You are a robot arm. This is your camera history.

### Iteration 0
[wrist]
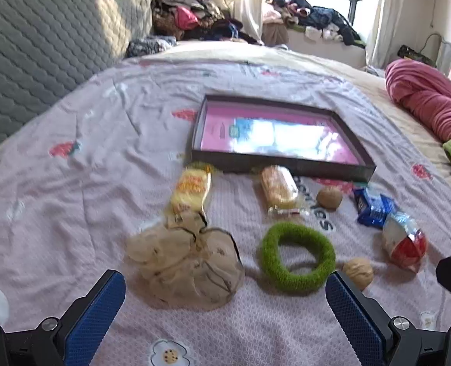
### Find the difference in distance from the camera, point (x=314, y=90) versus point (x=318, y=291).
About 18 inches.

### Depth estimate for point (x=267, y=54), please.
About 50 inches.


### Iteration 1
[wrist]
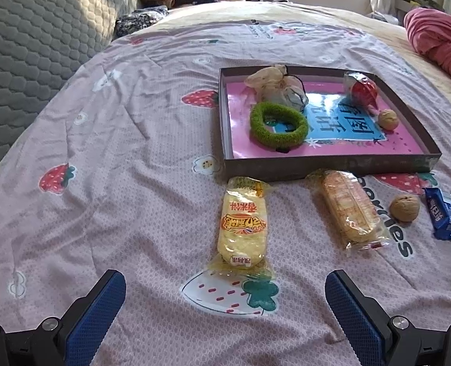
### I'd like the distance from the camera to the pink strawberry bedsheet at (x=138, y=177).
About 10 inches.

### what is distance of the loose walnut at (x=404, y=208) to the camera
About 8 inches.


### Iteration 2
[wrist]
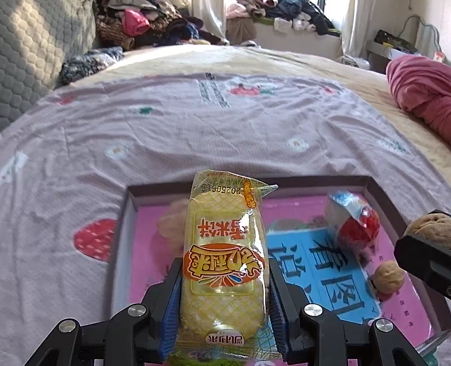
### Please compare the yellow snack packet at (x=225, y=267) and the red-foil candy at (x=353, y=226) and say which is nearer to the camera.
The yellow snack packet.

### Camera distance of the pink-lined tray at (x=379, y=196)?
About 10 inches.

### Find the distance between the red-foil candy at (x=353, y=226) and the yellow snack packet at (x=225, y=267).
About 6 inches.


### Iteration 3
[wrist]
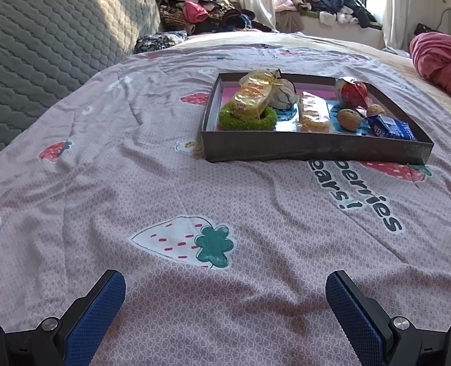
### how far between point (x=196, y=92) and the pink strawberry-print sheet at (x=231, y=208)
About 12 inches.

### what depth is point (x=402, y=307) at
About 4 inches.

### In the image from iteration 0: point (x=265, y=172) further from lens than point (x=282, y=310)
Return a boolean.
True

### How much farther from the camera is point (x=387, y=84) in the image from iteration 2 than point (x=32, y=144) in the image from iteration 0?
24 inches.

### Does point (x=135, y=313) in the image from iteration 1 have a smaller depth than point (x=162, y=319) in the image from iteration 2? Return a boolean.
False

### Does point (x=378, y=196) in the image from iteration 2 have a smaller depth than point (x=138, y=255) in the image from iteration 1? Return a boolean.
False

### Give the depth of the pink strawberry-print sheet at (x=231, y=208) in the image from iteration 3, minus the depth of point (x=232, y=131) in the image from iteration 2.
-7 inches.

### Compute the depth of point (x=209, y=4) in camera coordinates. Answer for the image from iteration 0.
About 66 inches.

